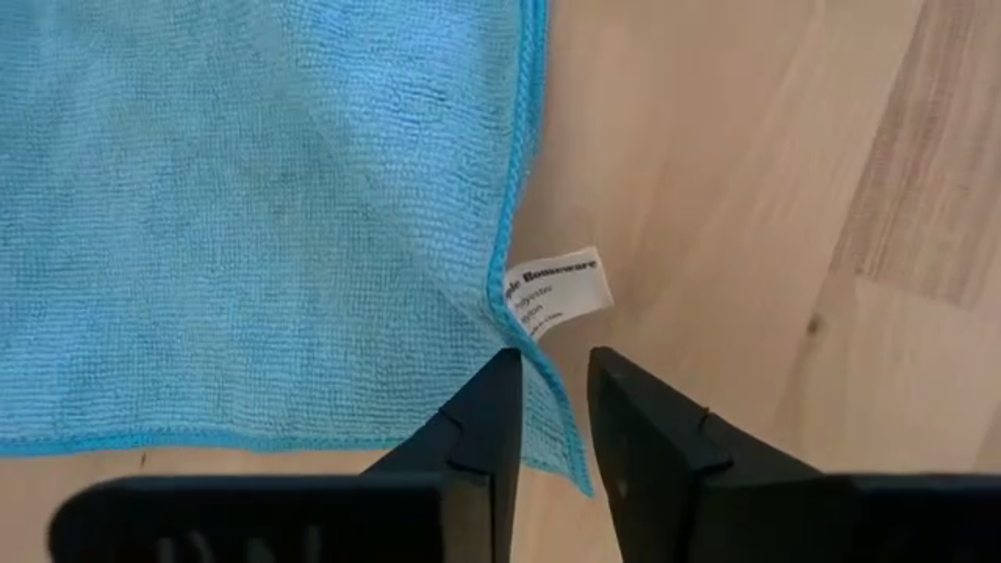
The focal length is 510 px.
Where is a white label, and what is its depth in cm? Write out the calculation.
Pixel: (556, 293)
Edge pixels: (509, 311), (603, 267)
Apparent size = sqrt((603 - 509)**2 + (311 - 267)**2) = 104 px
Actual size ~ 2.8 cm
Distance from the camera = focal length * actual size / apparent size = 510 * 2.8 / 104 = 13.7 cm
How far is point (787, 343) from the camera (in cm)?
13.0
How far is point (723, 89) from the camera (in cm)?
13.1
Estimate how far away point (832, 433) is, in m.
0.128
